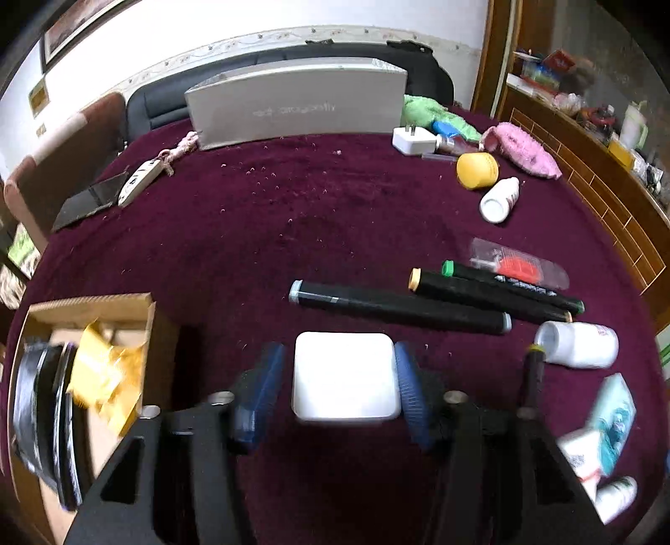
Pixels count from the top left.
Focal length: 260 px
Operator: Where along the depth axis is point (232, 325), counting from the camera?
1: 7.1 centimetres
2: 15.1 centimetres
Robot: 2
Operator: Where along the depth axis is point (330, 325), counting from the camera?
1: 15.3 centimetres
2: 8.4 centimetres
Robot: 1
Operator: Next: point (310, 311) or point (437, 82), which is closer to the camera?
1: point (437, 82)
2: point (310, 311)
Robot: 2
Operator: What's the distance from my viewpoint to point (336, 302)?
1: 14.9 centimetres
2: 29.9 centimetres
Robot: 1
Operator: Estimate the real-world distance between point (334, 481) and point (336, 302).
1: 36.9 centimetres
2: 19.2 centimetres
3: 70.8 centimetres
4: 10.0 centimetres
Robot: 4
Operator: Tell me how far into the scene point (412, 92) sits, measured from the camera.
1: 100.1 centimetres
2: 23.8 centimetres
3: 48.8 centimetres
Robot: 1
Operator: how far point (412, 92) from point (437, 82)
1: 16.0 centimetres
2: 70.3 centimetres
3: 42.9 centimetres
4: 26.2 centimetres
Robot: 1
